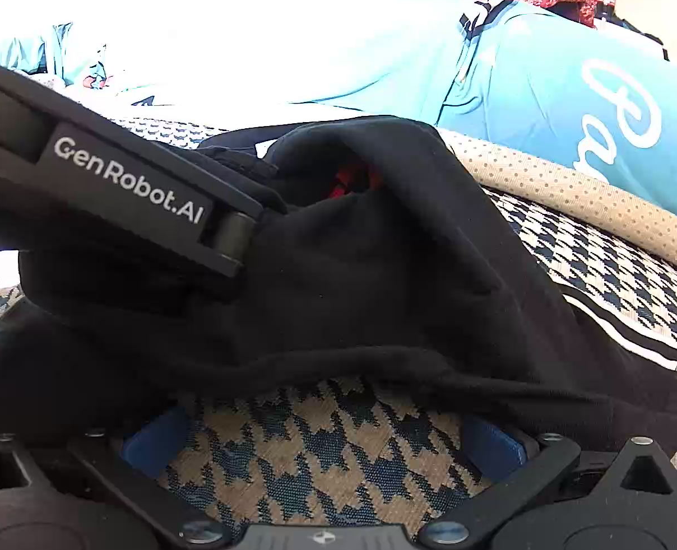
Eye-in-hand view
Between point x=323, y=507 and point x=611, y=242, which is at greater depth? point x=611, y=242
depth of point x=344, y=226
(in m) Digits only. 0.143
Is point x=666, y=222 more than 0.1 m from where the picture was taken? yes
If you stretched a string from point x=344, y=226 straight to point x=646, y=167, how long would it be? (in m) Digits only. 0.305
